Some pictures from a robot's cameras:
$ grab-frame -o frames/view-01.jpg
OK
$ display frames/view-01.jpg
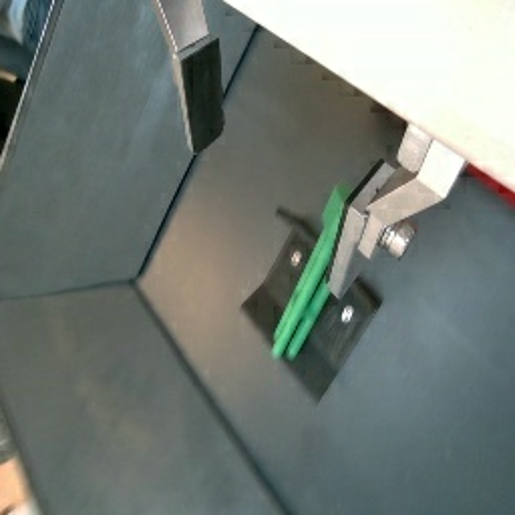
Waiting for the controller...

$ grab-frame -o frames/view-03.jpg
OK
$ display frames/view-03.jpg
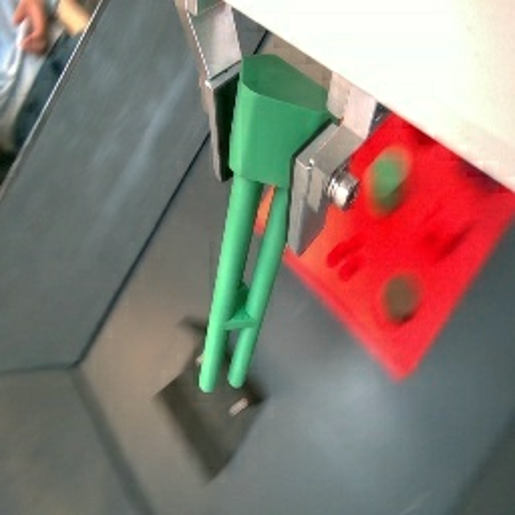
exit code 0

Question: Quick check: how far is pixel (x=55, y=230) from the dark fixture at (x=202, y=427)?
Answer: 339 millimeters

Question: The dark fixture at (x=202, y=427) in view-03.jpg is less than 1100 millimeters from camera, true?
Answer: yep

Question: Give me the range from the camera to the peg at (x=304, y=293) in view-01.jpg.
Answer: 300 millimeters

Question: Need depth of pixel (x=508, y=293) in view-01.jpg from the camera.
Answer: 293 millimeters

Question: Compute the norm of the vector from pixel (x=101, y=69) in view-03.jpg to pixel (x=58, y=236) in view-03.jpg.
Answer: 213 millimeters

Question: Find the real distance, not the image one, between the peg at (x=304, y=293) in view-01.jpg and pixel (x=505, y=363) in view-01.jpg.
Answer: 195 millimeters

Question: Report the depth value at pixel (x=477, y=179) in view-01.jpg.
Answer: 305 millimeters

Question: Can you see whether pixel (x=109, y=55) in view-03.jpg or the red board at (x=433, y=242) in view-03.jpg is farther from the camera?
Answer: pixel (x=109, y=55) in view-03.jpg

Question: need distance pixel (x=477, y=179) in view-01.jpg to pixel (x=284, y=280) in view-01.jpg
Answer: 213 millimeters

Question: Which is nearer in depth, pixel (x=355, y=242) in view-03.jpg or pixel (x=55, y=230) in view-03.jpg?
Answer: pixel (x=355, y=242) in view-03.jpg

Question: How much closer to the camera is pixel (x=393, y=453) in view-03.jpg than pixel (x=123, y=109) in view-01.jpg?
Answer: 59 millimeters

